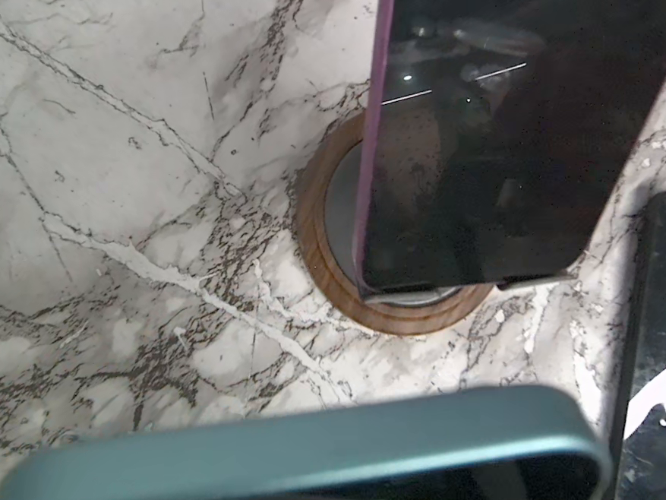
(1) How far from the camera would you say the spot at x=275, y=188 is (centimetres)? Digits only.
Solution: 21.8
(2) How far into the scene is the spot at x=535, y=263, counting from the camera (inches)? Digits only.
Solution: 6.1
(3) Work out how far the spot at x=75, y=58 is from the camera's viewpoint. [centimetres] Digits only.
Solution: 20.9
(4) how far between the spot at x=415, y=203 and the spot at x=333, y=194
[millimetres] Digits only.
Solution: 85
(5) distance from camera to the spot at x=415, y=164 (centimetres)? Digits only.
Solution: 12.1
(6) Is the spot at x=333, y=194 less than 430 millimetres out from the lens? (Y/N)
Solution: Y.
